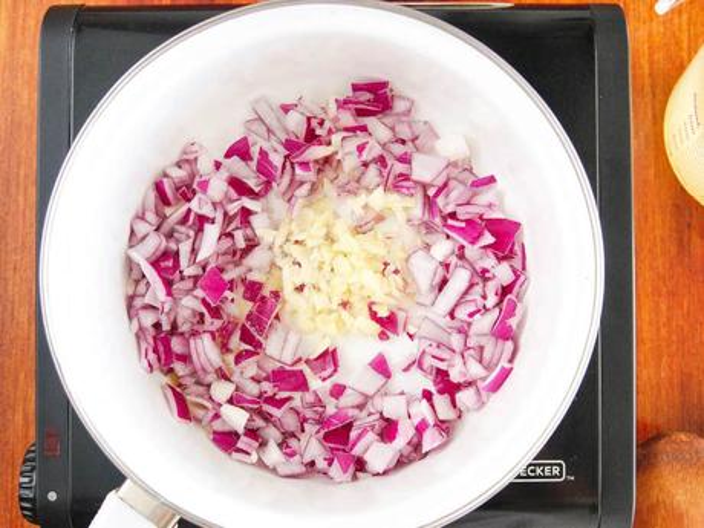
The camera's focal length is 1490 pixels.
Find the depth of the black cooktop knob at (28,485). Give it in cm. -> Somewhere near 73.5 cm.
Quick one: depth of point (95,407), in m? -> Depth: 0.690 m.
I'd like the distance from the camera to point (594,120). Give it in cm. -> 73.2 cm, roughly.
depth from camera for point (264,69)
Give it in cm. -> Approximately 72.6 cm.
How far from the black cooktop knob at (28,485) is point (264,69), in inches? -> Roughly 9.3 in in a straight line.
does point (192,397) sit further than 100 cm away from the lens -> No
